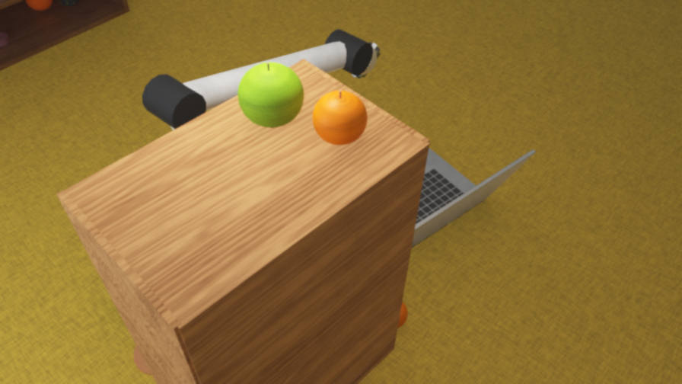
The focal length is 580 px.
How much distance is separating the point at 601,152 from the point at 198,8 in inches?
51.25

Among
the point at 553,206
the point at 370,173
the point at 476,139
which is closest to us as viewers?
the point at 370,173

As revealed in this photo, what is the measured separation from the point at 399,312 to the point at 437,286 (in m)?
0.22

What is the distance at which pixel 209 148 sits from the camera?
69.9cm

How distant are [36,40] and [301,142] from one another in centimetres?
140.9

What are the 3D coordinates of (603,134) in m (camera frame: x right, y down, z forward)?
(0.687, -0.150, 1.522)

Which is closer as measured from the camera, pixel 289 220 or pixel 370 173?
pixel 289 220

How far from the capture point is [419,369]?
108.4 cm

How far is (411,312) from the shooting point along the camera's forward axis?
1164 mm

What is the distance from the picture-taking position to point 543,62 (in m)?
1.73

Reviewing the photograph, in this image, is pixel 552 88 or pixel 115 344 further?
pixel 552 88

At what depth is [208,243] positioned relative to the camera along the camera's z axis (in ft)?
1.98

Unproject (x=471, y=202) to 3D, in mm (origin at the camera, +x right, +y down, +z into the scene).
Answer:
(275, 22, 1230)

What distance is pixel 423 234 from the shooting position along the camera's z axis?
3.884 feet

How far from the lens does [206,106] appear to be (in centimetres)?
100.4

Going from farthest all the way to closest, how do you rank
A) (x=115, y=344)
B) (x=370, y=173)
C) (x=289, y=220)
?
(x=115, y=344) > (x=370, y=173) > (x=289, y=220)

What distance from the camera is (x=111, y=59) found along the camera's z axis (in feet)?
5.61

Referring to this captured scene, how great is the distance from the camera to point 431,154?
4.748 feet

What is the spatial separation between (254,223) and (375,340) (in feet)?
1.51

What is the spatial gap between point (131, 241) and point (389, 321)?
0.52 meters

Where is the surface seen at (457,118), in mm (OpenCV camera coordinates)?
(310, -196, 1557)

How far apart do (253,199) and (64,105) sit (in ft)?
3.79

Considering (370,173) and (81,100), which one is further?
(81,100)
